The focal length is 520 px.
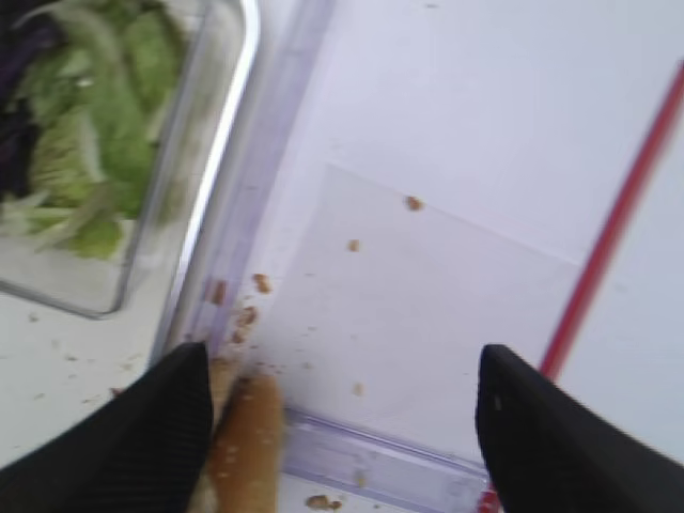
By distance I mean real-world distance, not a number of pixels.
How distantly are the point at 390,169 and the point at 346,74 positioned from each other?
4.8cm

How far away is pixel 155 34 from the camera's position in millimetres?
222

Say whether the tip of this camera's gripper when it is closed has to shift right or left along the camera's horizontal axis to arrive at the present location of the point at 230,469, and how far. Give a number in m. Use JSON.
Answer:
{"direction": "left", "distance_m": 0.043}

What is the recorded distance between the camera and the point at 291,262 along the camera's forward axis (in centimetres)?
25.8

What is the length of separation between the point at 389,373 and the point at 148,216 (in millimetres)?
140

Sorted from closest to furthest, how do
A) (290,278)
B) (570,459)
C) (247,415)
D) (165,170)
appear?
1. (570,459)
2. (247,415)
3. (165,170)
4. (290,278)

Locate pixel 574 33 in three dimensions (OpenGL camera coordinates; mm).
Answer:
(102, 92, -235)

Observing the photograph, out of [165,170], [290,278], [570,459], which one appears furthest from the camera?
[290,278]

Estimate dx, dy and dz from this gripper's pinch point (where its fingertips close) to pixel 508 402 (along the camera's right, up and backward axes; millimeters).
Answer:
(31, 2, 20)

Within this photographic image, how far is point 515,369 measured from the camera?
10.2 centimetres

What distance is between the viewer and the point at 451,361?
263 millimetres

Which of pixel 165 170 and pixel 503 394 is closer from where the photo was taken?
pixel 503 394

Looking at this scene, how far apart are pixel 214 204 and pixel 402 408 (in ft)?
0.46

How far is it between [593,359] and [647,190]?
0.09m

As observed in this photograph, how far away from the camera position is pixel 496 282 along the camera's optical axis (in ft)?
0.84

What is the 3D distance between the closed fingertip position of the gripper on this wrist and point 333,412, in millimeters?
161

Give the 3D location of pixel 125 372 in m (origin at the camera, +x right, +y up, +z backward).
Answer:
(-0.113, -0.068, -0.270)

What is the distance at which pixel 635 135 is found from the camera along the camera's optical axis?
0.24 meters

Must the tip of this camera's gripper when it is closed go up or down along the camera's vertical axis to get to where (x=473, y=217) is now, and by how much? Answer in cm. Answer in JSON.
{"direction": "up", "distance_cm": 4.4}

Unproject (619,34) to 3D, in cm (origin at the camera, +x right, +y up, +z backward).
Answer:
(12.2, 9.2, -23.4)

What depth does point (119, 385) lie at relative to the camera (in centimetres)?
27.1

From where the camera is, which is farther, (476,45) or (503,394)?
(476,45)

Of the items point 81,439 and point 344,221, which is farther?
point 344,221

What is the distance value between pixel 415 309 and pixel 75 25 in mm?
201

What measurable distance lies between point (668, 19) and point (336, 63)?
148mm

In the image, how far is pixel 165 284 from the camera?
261 mm

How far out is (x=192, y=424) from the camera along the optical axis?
10.6 cm
